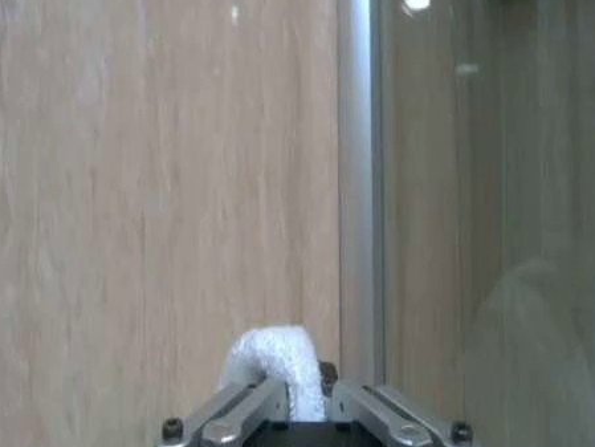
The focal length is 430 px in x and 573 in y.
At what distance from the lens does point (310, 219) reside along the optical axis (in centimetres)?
41.2

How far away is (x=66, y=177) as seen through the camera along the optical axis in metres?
0.241

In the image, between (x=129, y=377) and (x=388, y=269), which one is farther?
(x=388, y=269)

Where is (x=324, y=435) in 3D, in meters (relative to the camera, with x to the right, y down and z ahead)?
(0.009, 0.053, 0.144)

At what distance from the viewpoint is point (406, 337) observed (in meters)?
0.436

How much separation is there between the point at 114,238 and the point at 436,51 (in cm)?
28.5

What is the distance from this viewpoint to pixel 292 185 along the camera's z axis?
0.394 m

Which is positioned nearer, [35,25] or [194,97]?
[35,25]

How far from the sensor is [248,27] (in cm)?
36.1

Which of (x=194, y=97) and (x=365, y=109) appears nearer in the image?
(x=194, y=97)

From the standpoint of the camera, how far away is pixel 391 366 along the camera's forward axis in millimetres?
442

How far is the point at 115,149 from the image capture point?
264 mm

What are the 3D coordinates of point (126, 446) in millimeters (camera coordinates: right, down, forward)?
(-105, 103, 260)

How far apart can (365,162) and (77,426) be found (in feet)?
1.039

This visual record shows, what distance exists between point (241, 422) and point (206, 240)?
18.7 cm

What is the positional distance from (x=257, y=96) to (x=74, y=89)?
0.154m

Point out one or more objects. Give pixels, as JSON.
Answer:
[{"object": "towel", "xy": [270, 360]}]

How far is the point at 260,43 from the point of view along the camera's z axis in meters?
0.372
